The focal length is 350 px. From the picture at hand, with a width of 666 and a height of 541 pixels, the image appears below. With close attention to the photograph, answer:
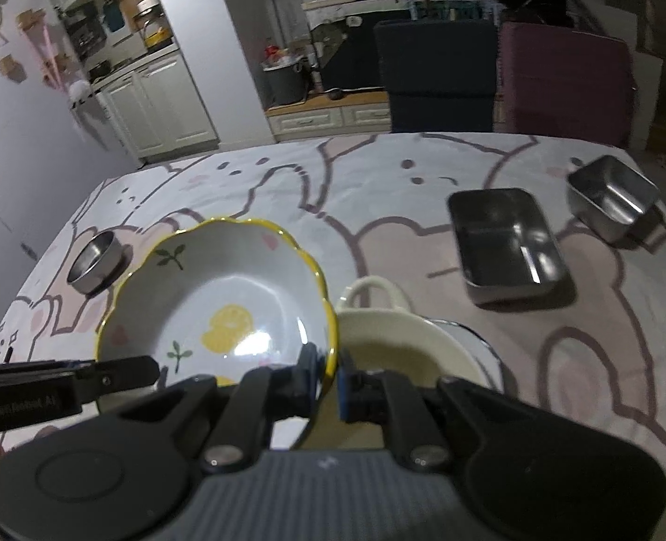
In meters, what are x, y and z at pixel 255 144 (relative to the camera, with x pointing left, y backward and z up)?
(0.533, -2.269, 0.874)

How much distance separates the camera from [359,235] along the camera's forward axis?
412mm

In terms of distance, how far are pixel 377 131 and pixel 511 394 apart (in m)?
2.031

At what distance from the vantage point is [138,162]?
2.535m

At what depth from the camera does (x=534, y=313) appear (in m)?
0.291

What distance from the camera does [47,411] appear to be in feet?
0.330

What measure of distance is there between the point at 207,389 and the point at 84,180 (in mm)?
1278

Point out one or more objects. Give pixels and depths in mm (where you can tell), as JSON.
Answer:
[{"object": "steel tray", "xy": [509, 243], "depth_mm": 352}, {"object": "cream dish", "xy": [397, 337], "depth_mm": 258}, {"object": "steel cup", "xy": [95, 262]}]

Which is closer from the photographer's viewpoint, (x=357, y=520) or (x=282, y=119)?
(x=357, y=520)

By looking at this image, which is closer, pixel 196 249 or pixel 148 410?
pixel 148 410

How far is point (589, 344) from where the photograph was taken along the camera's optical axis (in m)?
0.254

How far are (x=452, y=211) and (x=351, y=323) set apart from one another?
175 millimetres

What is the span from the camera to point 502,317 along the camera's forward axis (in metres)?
0.298

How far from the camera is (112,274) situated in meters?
0.477

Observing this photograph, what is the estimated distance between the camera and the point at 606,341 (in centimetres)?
24.9

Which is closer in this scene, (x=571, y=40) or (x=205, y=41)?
(x=571, y=40)

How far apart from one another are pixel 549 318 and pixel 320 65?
6.721ft

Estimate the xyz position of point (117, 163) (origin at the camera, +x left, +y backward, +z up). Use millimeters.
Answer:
(824, -1109, 416)
